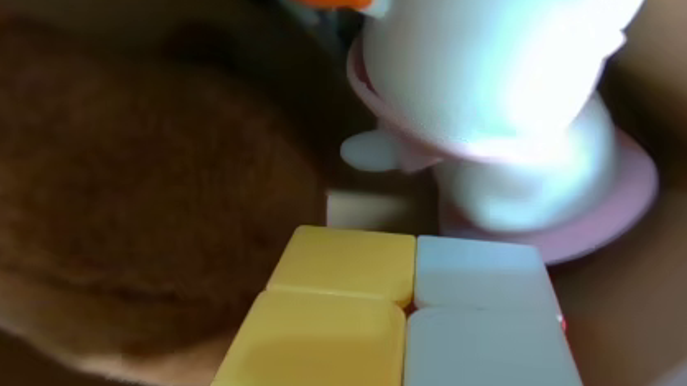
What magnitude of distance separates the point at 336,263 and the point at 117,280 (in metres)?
0.059

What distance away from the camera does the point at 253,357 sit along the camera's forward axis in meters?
0.072

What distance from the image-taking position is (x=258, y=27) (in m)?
0.170

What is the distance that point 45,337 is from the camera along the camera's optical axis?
0.129 metres

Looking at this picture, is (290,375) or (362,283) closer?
(290,375)

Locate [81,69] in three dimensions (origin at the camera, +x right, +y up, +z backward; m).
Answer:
(-0.058, 0.027, -0.125)

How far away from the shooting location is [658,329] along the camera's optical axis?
10.7 centimetres

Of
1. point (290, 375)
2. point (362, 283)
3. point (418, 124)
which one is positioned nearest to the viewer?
point (290, 375)

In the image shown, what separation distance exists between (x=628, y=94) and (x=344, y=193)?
0.309 ft

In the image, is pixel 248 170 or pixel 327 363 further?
pixel 248 170

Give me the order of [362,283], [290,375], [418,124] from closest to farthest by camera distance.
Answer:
[290,375] < [362,283] < [418,124]

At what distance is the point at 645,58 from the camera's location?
13.2cm

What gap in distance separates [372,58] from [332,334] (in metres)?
0.058

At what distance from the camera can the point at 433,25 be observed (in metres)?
0.100

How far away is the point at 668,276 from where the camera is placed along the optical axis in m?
0.117

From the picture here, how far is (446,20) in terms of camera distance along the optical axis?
0.098 meters

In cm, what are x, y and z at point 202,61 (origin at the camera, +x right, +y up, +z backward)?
(-4.3, 4.0, -17.2)

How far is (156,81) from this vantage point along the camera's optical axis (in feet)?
0.412

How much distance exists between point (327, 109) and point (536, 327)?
0.112 meters

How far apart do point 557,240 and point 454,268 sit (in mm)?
52

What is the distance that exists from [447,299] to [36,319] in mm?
99

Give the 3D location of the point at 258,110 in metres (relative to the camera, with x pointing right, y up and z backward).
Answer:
(-0.019, 0.019, -0.129)

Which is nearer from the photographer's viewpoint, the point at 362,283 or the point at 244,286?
the point at 362,283
